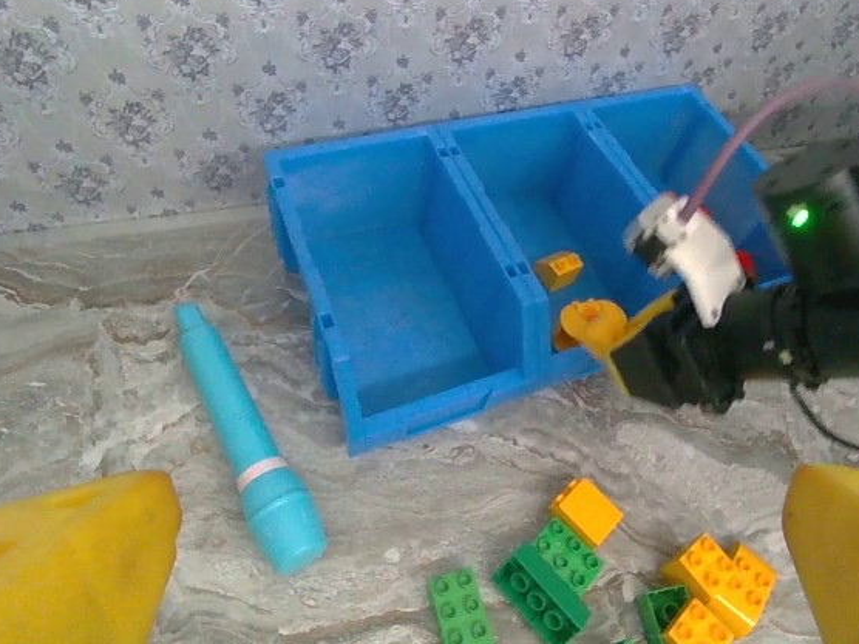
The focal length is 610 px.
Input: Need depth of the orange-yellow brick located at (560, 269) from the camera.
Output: 0.573 meters.
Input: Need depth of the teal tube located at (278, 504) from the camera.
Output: 0.399 meters.
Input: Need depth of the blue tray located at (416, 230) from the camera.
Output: 0.610 meters.
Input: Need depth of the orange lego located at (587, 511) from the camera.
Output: 0.443 meters.
